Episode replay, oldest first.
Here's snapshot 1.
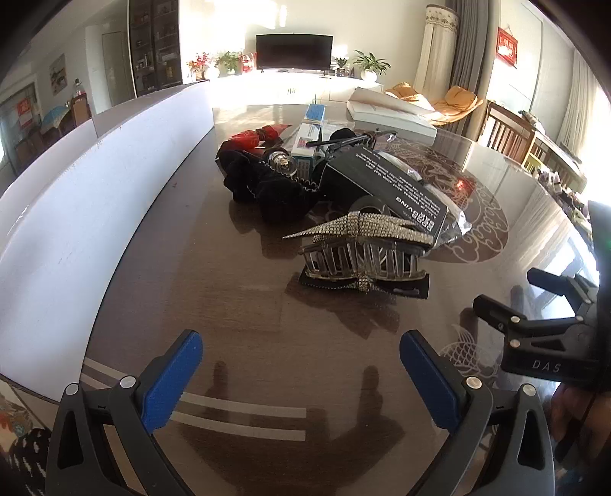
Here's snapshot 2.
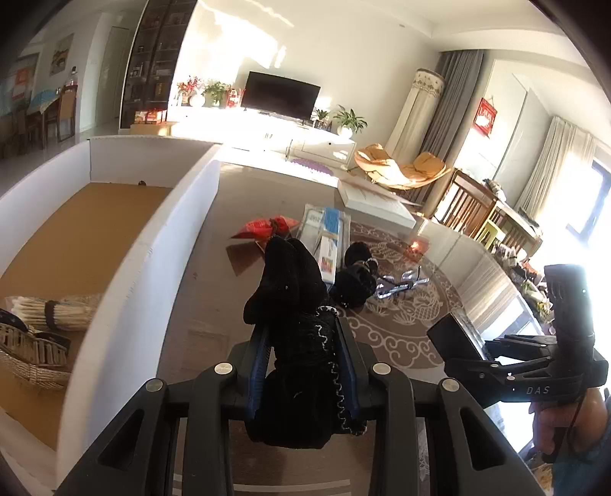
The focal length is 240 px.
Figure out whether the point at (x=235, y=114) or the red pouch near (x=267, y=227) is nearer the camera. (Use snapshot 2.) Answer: red pouch near (x=267, y=227)
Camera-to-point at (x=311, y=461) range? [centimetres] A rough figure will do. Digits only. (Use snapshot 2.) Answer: 14
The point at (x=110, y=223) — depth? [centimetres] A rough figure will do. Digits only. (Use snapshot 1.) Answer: 16
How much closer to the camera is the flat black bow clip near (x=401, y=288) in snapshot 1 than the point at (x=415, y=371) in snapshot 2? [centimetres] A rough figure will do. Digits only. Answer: 10
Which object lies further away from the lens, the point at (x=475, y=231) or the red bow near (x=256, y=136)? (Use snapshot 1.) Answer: red bow near (x=256, y=136)
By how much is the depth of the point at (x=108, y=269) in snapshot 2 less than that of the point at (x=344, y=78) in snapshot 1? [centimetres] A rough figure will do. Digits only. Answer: 185
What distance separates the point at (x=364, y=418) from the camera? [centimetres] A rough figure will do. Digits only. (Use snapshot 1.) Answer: 11
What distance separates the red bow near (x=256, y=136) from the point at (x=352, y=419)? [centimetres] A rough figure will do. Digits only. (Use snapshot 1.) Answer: 34
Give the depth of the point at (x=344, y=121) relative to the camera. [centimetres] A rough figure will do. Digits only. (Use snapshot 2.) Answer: 249
